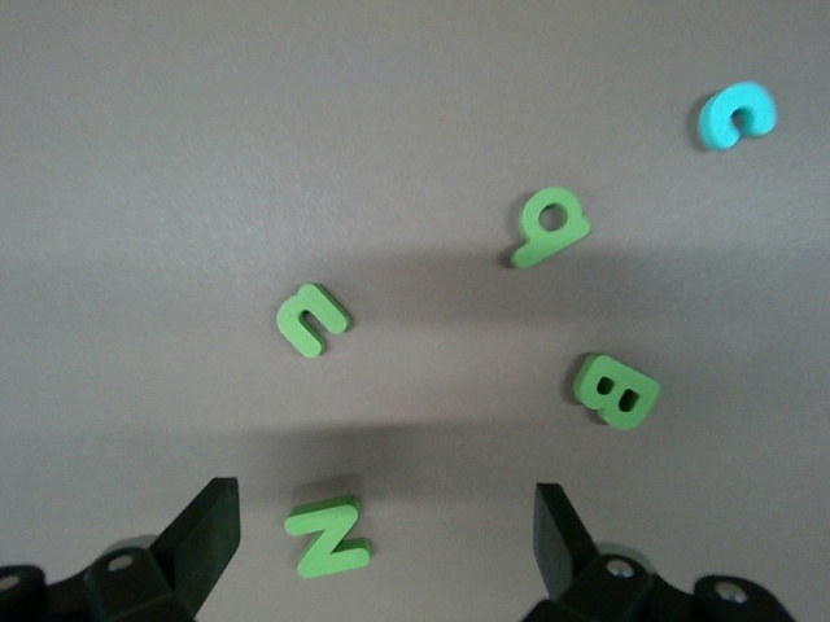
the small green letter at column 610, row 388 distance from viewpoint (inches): 8.3
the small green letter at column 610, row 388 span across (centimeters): 2.3
